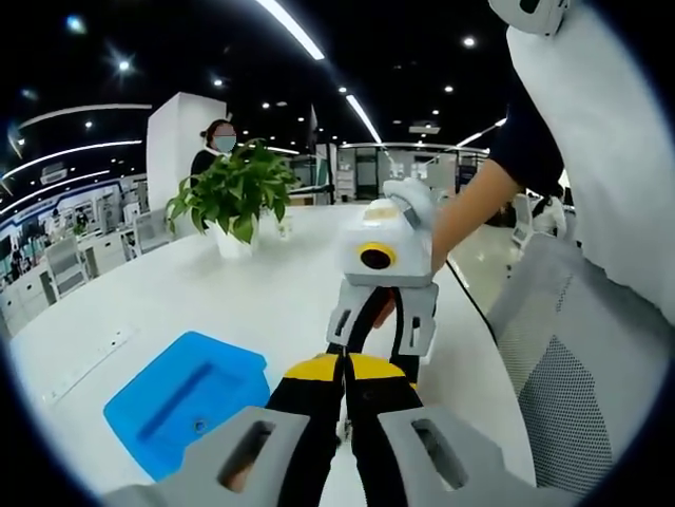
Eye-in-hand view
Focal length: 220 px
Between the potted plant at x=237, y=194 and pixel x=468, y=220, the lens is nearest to pixel x=468, y=220.
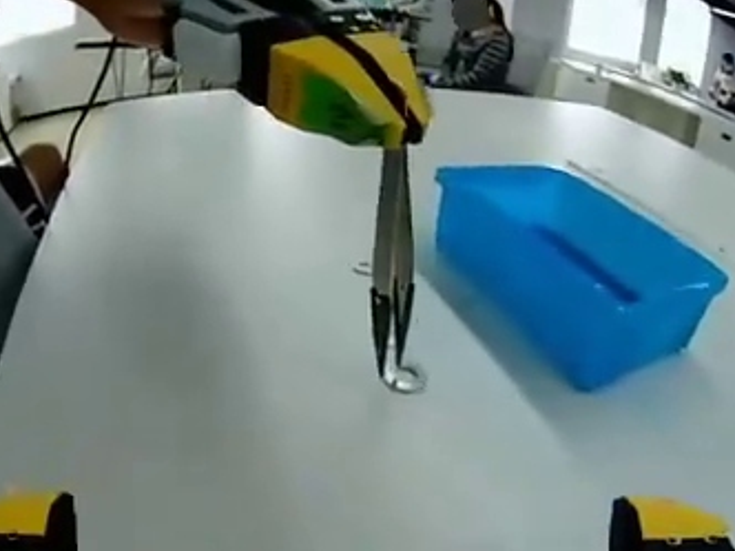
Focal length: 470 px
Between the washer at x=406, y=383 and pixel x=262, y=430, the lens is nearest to pixel x=262, y=430.
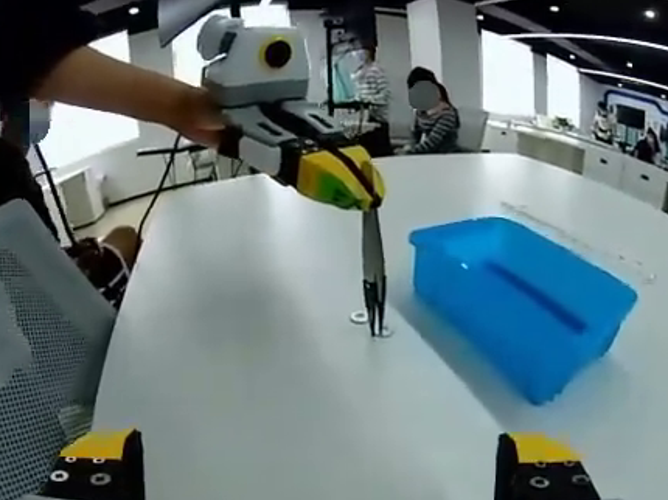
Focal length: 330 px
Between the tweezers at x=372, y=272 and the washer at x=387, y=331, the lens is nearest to the tweezers.
